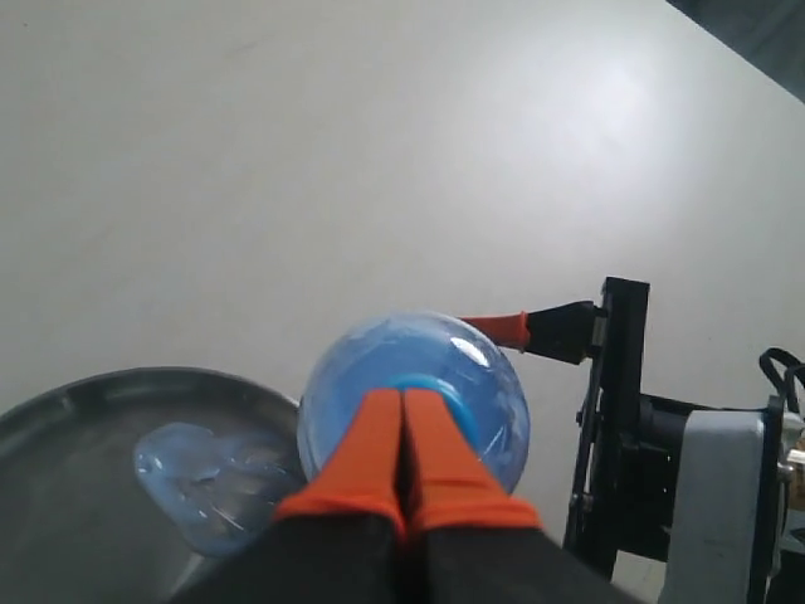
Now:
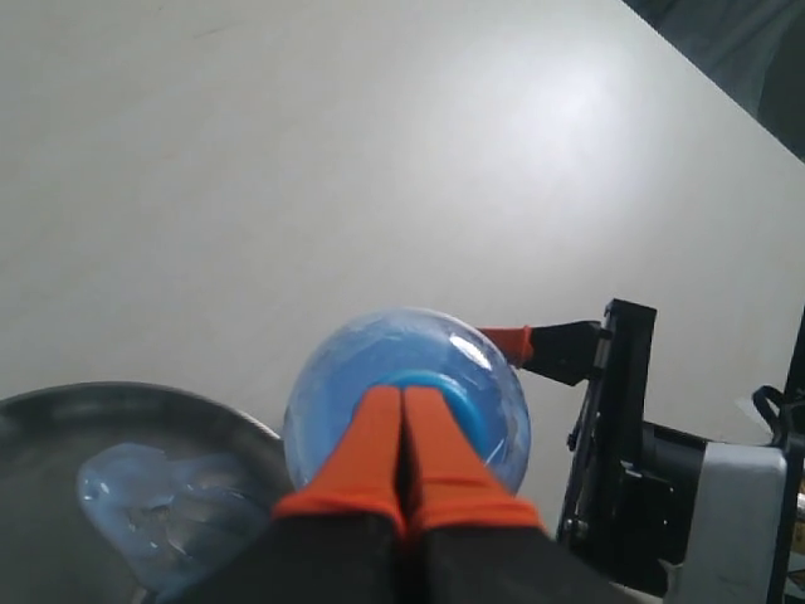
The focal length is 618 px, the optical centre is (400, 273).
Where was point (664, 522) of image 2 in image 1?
[664, 490]
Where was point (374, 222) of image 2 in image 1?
[396, 231]
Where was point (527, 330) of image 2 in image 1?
[524, 315]
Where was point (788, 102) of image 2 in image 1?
out of view
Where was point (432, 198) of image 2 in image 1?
[452, 205]
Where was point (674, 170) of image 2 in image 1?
[703, 160]
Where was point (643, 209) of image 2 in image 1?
[671, 201]
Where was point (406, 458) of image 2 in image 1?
on the gripper
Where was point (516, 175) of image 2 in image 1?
[536, 177]
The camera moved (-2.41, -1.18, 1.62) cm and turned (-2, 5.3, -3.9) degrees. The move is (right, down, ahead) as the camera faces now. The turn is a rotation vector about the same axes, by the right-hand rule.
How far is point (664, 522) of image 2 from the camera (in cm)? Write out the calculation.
Same point in image 1: (664, 490)
Lens distortion: small
Corrected for the turn = (664, 490) rotated by (2, -5.3, 3.9) degrees = (582, 474)
Parallax in x = 582 - 664 = -82 px
Pixels from centre = 582 - 400 = 182 px
Depth = (focal length * move right - pixels from centre * move ahead) / parallax = (618 * (-2.41) - 182 * 1.62) / (-82) = (-1489.38 - 294.84) / (-82) = -1784.22 / (-82) = 21.8 cm
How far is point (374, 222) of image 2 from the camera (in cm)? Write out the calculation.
Same point in image 1: (396, 231)
Lens distortion: small
Corrected for the turn = (396, 231) rotated by (2, -5.3, 3.9) degrees = (342, 207)
Parallax in x = 342 - 374 = -32 px
Pixels from centre = 342 - 400 = -58 px
Depth = (focal length * move right - pixels from centre * move ahead) / parallax = (618 * (-2.41) - (-58) * 1.62) / (-32) = (-1489.38 - (-93.96)) / (-32) = -1395.42 / (-32) = 43.6 cm
